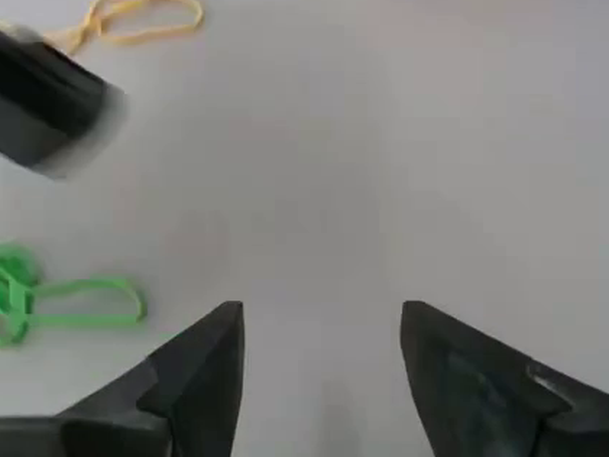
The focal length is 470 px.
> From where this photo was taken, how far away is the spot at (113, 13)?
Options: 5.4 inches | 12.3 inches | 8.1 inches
12.3 inches
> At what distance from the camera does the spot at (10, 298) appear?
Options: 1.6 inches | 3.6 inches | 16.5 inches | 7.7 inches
7.7 inches
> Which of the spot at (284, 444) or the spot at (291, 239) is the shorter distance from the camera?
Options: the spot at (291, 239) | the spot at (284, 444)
the spot at (284, 444)
